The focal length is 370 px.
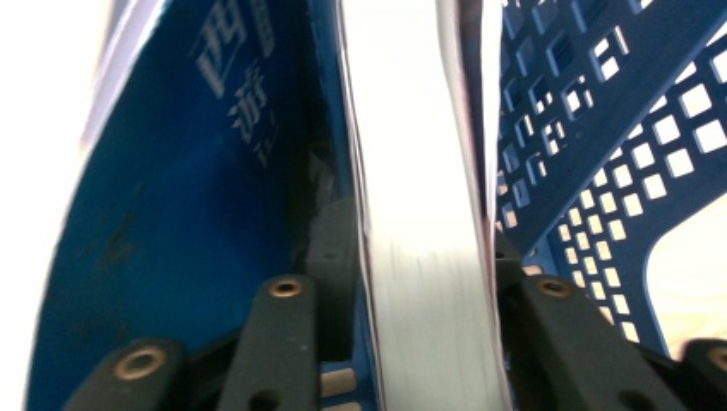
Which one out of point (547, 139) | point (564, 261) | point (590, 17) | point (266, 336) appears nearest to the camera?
point (266, 336)

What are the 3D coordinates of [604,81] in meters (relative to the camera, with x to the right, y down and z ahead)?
(0.075, -0.038, 0.113)

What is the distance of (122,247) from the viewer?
0.234 feet

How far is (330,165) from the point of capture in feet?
0.958

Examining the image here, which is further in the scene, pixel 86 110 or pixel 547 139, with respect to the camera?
pixel 547 139

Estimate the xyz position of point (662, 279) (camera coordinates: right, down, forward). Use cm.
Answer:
(25.4, 6.4, 31.1)

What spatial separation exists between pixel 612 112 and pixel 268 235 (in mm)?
143

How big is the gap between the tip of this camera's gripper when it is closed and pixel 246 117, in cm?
6.6

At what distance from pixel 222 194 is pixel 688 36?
130mm

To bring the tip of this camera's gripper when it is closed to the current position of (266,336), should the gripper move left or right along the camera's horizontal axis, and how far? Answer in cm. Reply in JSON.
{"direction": "left", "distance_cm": 2.6}

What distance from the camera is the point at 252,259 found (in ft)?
0.494

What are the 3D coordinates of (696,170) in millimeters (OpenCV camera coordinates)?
(159, -16, 175)

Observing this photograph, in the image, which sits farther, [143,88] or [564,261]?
[564,261]

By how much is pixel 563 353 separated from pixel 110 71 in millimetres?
88

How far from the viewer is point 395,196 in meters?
0.071

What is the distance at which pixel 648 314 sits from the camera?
21.6 cm

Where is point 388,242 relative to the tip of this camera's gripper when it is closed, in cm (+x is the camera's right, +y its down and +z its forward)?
(-0.6, 0.0, -4.2)

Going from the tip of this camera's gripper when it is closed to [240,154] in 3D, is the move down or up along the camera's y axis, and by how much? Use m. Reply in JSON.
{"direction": "up", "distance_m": 0.024}

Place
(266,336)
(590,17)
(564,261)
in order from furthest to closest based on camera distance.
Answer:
(564,261) → (590,17) → (266,336)

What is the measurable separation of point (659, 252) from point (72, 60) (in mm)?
403

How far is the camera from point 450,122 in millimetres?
71

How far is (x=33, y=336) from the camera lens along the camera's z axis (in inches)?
2.12

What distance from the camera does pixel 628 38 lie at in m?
0.103

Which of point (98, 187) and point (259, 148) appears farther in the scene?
point (259, 148)

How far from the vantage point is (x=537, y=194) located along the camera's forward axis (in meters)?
0.162

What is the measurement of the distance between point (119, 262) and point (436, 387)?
65 millimetres

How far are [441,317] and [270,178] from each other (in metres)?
0.123
